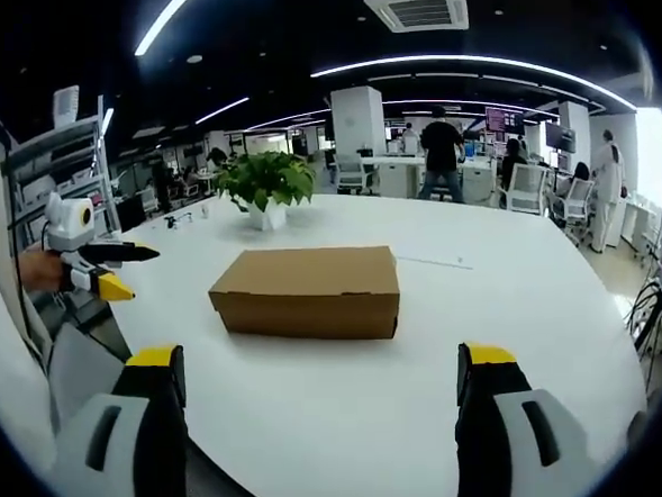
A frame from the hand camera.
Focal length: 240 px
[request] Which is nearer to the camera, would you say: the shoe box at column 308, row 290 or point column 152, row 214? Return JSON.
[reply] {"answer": "shoe box at column 308, row 290"}
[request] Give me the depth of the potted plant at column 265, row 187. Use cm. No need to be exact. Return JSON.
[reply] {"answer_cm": 77}
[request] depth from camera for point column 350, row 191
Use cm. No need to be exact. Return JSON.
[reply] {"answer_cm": 367}
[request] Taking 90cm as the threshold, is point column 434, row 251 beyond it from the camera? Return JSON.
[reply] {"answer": false}
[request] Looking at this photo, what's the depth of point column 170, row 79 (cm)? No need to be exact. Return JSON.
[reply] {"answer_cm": 244}
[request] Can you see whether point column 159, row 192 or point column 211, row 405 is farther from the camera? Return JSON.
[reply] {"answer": "point column 159, row 192"}
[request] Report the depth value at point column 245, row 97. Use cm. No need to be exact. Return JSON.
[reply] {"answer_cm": 442}
